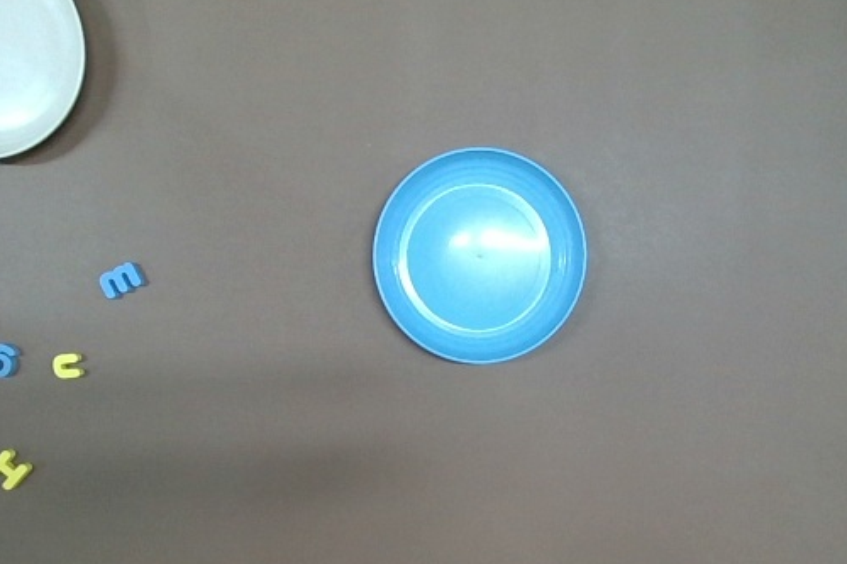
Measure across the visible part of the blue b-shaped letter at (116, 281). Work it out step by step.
True size ≈ 4.3 cm
Opposite edges: (101, 289), (141, 270)
Size in pixels = sqrt((141 - 101)^2 + (289 - 270)^2) = 44 px
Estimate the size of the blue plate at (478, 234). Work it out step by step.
True size ≈ 19.8 cm
Opposite edges: (479, 148), (479, 363)
Size in pixels = 363 - 148 = 215 px
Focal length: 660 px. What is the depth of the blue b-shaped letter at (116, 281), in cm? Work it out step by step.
Depth = focal length * true size / size in pixels = 660 * 4.3 / 44 = 64.5 cm
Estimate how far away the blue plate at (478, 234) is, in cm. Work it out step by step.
Depth = focal length * true size / size in pixels = 660 * 19.8 / 215 = 60.8 cm
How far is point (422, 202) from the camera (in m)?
0.615
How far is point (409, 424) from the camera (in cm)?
64.7
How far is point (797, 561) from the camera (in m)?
0.674
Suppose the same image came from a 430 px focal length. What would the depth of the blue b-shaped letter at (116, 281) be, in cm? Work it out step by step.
Depth = focal length * true size / size in pixels = 430 * 4.3 / 44 = 42.0 cm
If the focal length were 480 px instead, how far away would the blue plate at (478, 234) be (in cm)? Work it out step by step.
Depth = focal length * true size / size in pixels = 480 * 19.8 / 215 = 44.2 cm
